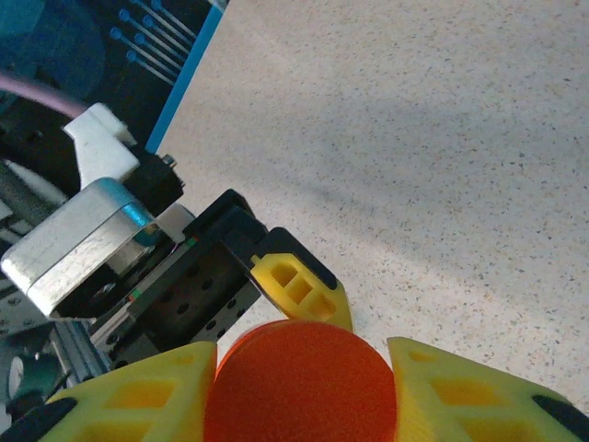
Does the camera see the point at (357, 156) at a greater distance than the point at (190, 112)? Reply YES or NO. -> NO
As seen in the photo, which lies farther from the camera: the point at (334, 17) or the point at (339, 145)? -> the point at (334, 17)
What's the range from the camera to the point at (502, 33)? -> 337 millimetres
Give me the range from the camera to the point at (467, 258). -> 297 millimetres
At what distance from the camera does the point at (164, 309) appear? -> 167 millimetres
